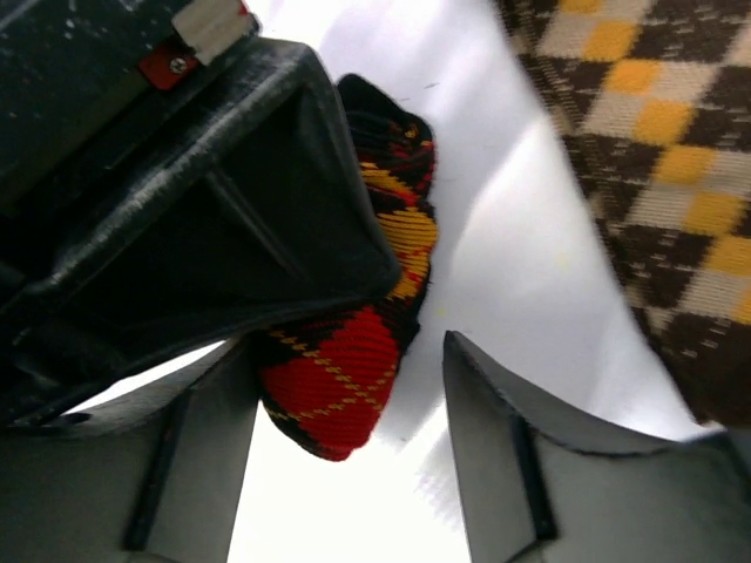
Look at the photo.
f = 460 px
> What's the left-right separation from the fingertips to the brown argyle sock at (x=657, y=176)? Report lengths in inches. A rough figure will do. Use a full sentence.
The side-to-side move that centers the gripper on the brown argyle sock at (x=657, y=176) is 3 inches to the right.
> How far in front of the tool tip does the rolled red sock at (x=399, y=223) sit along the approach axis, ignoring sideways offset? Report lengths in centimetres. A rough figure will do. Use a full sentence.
Projected onto the approach axis, the distance from the fingertips to the rolled red sock at (x=399, y=223) comes to 2 centimetres.
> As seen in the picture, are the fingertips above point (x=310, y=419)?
Yes.
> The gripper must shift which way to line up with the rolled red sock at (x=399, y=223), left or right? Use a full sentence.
The rolled red sock at (x=399, y=223) is positioned to the gripper's right.
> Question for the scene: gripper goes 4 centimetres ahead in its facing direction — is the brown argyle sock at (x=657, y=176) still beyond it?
No.
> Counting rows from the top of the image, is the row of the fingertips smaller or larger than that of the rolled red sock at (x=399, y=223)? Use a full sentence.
The row number is larger for the fingertips.
